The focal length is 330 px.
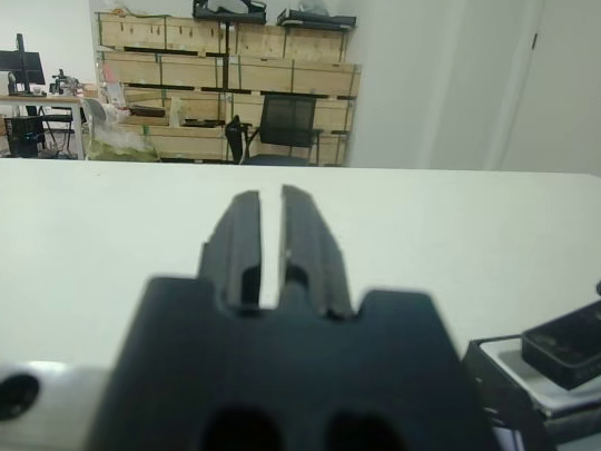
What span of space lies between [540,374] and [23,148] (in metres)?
3.767

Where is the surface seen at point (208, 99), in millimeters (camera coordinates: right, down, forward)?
(-717, -986, 2503)

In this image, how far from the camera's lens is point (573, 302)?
279 millimetres

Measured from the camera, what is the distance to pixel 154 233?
1.082ft

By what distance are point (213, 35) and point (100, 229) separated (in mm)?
2523

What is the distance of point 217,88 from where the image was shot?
248.8cm

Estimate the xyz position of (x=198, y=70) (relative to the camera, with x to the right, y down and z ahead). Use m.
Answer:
(-0.773, -1.179, 2.424)

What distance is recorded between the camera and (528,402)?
15.0cm

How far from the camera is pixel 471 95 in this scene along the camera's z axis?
2.412m

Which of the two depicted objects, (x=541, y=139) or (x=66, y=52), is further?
(x=66, y=52)

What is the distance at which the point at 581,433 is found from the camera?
0.153 m

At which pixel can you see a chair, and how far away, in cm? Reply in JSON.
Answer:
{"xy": [275, 128], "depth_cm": 240.8}

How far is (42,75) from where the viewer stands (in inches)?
104.16

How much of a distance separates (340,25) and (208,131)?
1.262 metres

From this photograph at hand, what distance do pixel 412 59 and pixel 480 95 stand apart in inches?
21.22

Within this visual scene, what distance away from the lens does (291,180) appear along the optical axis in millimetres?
576

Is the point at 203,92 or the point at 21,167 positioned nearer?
the point at 21,167

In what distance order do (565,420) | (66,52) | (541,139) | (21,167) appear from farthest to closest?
(66,52) > (541,139) > (21,167) > (565,420)
